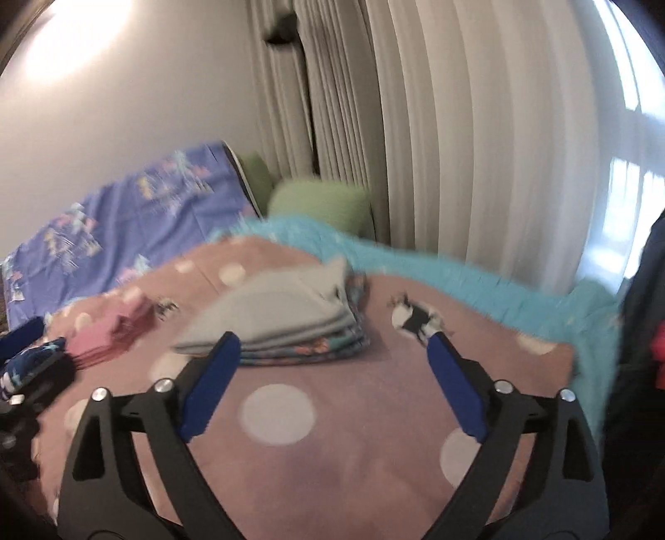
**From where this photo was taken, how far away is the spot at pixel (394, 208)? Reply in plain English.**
Roughly 861 mm.

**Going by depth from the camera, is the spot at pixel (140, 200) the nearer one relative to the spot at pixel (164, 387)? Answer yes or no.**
no

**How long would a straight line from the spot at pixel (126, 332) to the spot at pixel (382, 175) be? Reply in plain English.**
I get 860 mm.

